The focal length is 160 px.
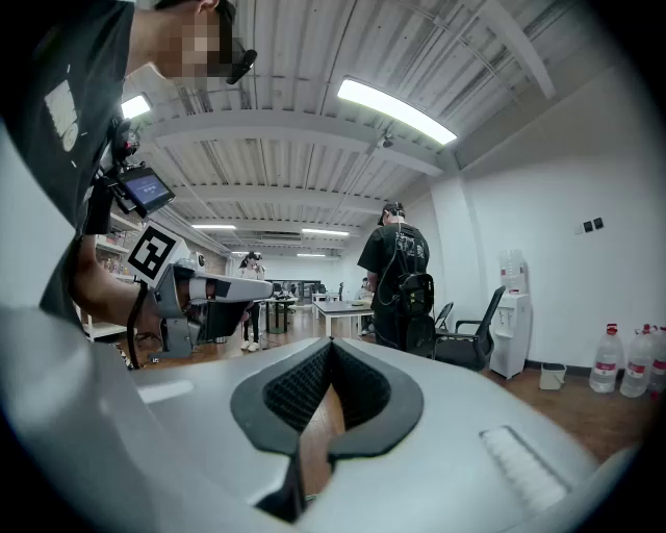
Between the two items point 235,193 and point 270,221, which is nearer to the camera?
point 235,193

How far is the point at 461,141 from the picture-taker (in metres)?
1.49

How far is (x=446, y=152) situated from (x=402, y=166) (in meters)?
0.72

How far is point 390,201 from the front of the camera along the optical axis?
3256mm

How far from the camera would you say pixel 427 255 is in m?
1.00

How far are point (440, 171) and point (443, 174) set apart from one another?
7.4 cm

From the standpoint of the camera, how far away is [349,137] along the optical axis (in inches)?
56.25

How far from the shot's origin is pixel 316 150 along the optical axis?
6.403ft

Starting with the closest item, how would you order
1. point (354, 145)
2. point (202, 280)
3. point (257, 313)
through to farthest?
point (202, 280) → point (354, 145) → point (257, 313)

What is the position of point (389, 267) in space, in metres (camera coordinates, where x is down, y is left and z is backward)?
(0.030, -0.334, -0.934)

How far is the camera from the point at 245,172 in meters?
2.23

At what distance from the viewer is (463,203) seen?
1571mm

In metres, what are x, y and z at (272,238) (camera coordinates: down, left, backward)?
(-0.675, 1.838, -4.364)

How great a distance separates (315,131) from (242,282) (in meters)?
1.79

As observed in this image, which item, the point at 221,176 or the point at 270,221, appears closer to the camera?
the point at 221,176

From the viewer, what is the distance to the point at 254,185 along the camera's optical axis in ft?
8.40

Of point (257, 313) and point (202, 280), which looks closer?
point (202, 280)

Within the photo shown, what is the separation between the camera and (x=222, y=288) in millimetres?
167

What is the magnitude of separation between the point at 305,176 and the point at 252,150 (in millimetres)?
954

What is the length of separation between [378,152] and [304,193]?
1.62 meters

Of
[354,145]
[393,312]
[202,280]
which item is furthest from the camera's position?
[354,145]

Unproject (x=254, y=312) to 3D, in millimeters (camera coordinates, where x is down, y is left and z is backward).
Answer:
(723, 1151, -2037)

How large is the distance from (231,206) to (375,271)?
3.75 meters
